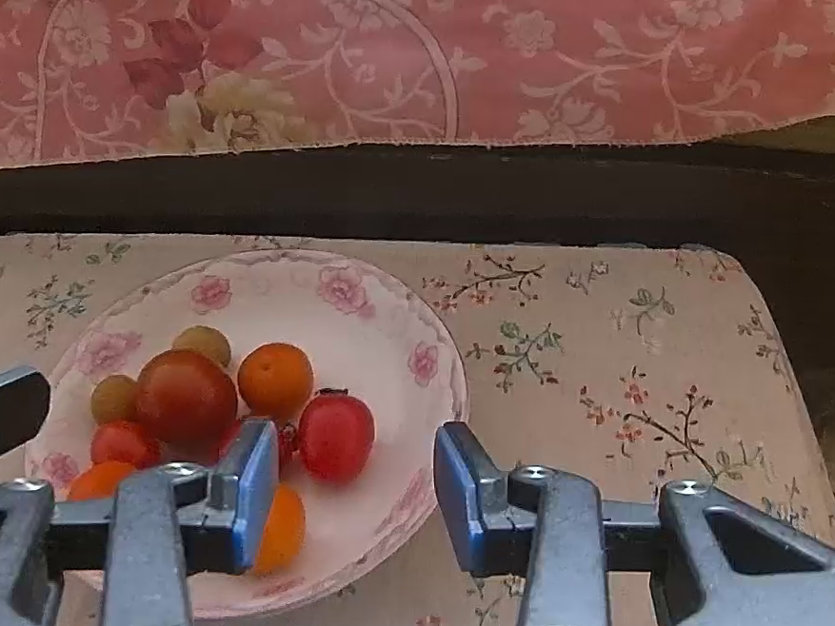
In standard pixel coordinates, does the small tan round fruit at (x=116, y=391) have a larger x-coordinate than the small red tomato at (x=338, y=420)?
No.
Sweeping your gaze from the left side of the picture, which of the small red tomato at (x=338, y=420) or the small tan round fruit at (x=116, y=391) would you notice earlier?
The small tan round fruit.
